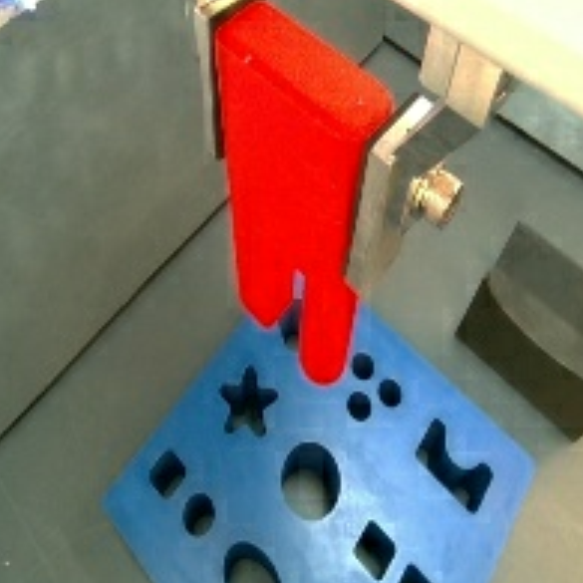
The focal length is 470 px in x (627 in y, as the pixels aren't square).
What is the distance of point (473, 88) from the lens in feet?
0.317

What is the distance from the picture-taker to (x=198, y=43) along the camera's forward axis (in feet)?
0.456

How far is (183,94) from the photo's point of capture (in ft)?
1.528

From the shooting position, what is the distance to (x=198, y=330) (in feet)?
1.457

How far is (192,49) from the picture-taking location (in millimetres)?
467

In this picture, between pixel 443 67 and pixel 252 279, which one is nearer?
pixel 443 67

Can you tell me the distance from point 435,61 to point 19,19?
0.399 metres

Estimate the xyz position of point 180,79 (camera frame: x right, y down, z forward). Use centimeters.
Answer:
(-11.1, -16.0, 46.2)

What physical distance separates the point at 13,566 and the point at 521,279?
1.615ft

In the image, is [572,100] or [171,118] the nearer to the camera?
[572,100]

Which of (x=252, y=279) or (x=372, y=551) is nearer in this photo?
(x=252, y=279)

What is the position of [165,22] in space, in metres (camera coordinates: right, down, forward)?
(-0.123, -0.197, 0.447)

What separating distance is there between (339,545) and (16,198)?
1.094 feet

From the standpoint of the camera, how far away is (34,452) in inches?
15.31

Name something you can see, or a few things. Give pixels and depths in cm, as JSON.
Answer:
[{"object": "blue slab", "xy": [345, 500], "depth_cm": 33.7}]

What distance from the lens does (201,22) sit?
0.438 ft

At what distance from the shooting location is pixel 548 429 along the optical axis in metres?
0.417

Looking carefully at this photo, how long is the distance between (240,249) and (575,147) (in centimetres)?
52.2
